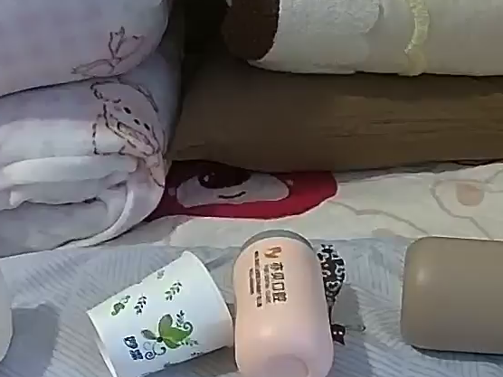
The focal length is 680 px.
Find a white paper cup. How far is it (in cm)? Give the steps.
Position in the image: (172, 316)
Opposite edges: (102, 351), (221, 292)
Size in pixels = sqrt((221 - 102)^2 + (351 - 292)^2) = 133 px
True size ≈ 8.3 cm
Depth = focal length * true size / size in pixels = 680 * 8.3 / 133 = 42.4 cm
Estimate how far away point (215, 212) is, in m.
0.642
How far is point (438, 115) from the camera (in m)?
0.674
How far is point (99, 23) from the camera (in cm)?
50.6
